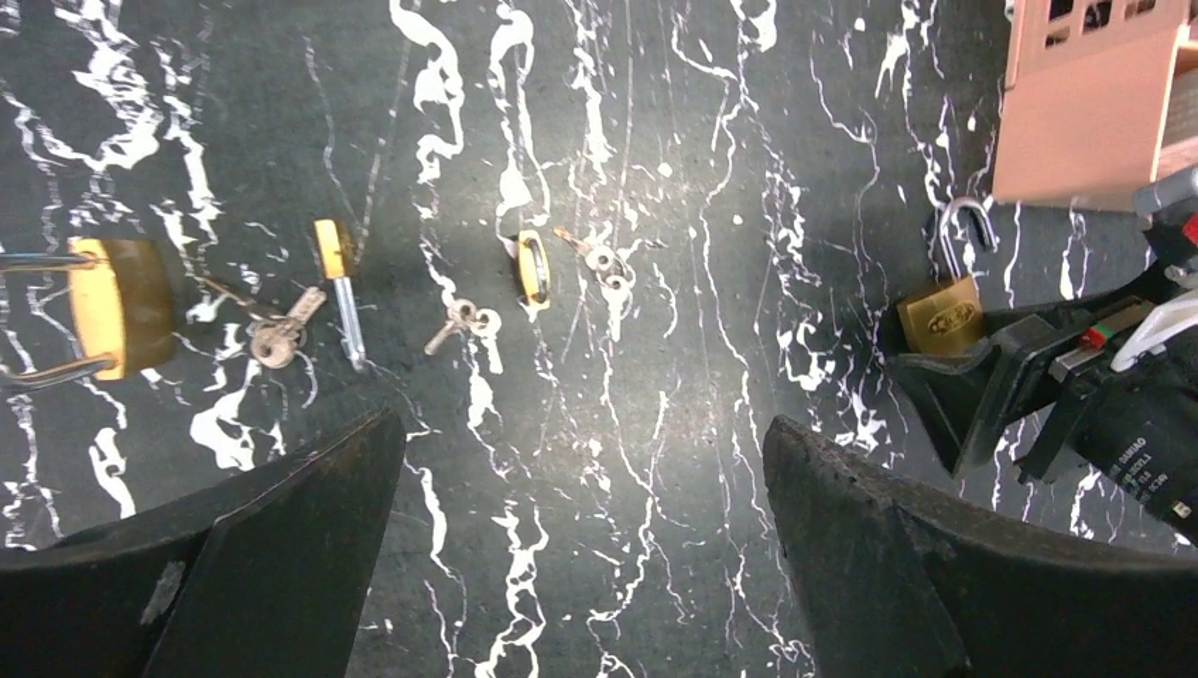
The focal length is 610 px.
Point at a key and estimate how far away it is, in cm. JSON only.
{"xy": [276, 339], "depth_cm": 29.2}
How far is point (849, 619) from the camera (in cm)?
9.9
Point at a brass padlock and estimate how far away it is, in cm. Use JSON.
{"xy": [937, 314], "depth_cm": 34.7}
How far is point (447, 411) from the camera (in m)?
0.318
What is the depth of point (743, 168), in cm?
33.0
